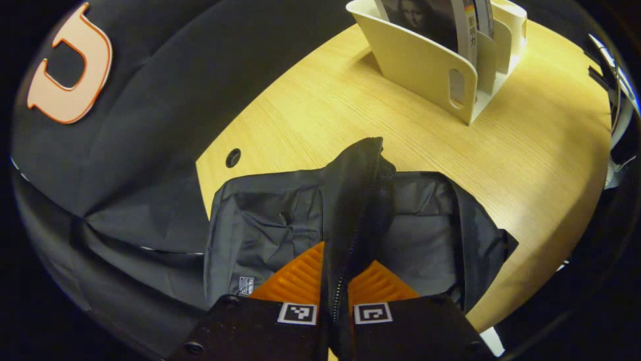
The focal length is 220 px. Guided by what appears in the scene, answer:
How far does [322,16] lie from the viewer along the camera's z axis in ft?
1.355

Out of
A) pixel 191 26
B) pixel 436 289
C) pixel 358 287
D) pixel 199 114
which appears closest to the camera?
pixel 358 287

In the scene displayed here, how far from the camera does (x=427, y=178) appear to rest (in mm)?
255

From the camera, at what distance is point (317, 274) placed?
10.5 cm

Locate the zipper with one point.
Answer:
(338,295)

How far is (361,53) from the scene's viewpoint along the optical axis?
1.418ft

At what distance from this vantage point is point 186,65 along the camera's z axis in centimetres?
34.4

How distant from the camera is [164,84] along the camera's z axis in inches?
13.53

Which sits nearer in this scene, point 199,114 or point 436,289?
point 436,289

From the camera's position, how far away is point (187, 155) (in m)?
0.554

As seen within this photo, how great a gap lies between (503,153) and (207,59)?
628 mm

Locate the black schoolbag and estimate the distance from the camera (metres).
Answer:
(273,231), 0.317 metres

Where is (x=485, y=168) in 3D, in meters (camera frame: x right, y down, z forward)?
(0.242, -0.013, 0.242)

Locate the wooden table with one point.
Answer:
(539, 144)

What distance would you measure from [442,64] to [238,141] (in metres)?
0.493

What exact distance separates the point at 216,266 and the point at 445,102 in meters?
0.486

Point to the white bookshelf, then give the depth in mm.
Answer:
[427, 66], 230 mm

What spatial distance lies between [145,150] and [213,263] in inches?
16.46

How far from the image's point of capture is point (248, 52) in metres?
0.414

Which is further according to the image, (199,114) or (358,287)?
(199,114)

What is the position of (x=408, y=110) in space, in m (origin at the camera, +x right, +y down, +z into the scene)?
(0.155, -0.138, 0.332)
